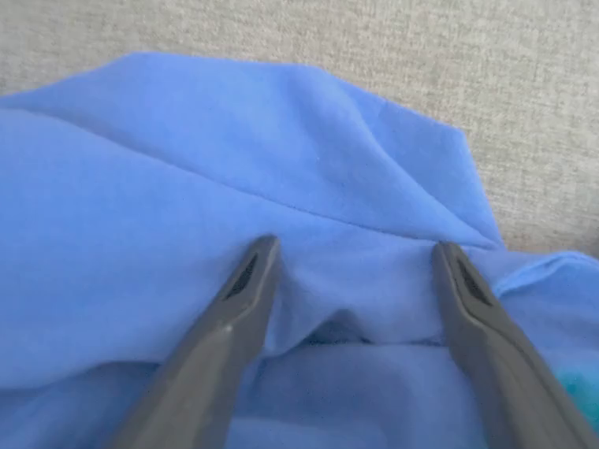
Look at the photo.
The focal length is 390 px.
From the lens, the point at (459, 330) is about 0.082 m away.
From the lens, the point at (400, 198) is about 0.103 m away.
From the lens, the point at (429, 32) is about 0.106 m away.
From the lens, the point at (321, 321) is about 0.099 m away.
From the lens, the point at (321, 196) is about 0.107 m away.
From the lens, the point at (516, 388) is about 0.063 m away.
